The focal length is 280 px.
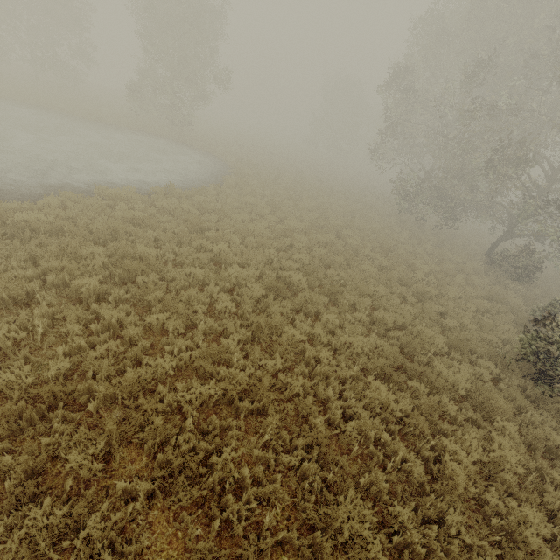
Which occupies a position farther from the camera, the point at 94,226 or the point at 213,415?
the point at 94,226

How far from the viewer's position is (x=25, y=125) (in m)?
16.8

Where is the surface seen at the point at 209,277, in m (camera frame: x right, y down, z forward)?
(-2.01, -0.06, 7.98)

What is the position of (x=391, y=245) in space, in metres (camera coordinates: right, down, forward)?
(6.16, -1.91, 15.46)

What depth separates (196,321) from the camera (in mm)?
6547

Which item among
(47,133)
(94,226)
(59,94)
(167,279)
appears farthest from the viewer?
(59,94)

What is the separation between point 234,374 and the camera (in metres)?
5.57

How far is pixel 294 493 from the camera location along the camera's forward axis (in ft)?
14.5

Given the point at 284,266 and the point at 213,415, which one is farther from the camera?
the point at 284,266

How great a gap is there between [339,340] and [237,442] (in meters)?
3.83

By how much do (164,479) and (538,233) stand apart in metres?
19.5

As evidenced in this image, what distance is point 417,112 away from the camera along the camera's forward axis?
21.0 meters

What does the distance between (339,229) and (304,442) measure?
40.6 feet

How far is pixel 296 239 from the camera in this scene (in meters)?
12.4

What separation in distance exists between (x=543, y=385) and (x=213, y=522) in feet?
32.9

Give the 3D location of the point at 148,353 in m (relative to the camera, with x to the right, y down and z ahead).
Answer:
(-2.72, 1.52, 5.77)

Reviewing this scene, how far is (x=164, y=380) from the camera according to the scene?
5.28 m

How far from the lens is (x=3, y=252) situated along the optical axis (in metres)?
6.53

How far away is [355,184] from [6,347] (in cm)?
3277

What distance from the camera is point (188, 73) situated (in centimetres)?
2461

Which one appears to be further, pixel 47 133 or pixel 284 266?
pixel 47 133

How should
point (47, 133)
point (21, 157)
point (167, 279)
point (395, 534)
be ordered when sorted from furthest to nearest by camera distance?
1. point (47, 133)
2. point (21, 157)
3. point (167, 279)
4. point (395, 534)
